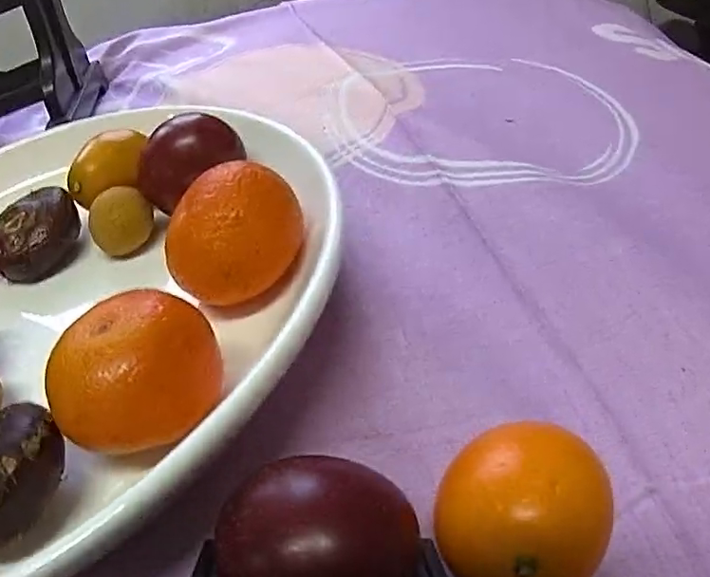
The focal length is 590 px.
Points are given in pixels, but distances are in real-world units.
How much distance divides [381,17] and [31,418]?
37.6cm

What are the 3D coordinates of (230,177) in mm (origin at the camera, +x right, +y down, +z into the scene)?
(-35, -33, 165)

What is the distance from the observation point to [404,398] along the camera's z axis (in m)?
0.153

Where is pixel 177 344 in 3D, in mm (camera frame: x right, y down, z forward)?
(-39, 12, 125)

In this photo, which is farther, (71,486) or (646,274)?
(646,274)

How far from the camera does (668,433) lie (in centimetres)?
13.5

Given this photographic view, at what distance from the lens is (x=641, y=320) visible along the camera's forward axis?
0.165 metres

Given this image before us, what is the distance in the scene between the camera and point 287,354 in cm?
12.2

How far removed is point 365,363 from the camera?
0.538 feet

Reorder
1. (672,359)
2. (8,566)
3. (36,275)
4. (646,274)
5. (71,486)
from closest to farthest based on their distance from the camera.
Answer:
(8,566) < (71,486) < (672,359) < (646,274) < (36,275)

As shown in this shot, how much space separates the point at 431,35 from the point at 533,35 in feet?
0.226

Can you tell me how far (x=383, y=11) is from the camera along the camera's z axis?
1.353 ft

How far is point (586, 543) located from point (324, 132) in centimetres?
21.8

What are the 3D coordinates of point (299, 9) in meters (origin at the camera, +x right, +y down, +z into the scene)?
(-0.040, -0.227, 0.431)

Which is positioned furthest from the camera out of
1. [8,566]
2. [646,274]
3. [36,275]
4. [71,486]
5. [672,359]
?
[36,275]

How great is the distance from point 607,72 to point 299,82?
0.585 feet

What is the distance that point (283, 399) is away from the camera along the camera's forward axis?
6.18 inches

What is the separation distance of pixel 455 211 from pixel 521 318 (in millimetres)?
57

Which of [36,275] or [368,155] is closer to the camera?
[36,275]

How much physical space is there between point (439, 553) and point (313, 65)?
0.949 feet

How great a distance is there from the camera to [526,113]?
26.8 cm

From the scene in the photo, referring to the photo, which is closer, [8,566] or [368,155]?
[8,566]

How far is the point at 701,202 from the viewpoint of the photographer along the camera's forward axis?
0.688 feet
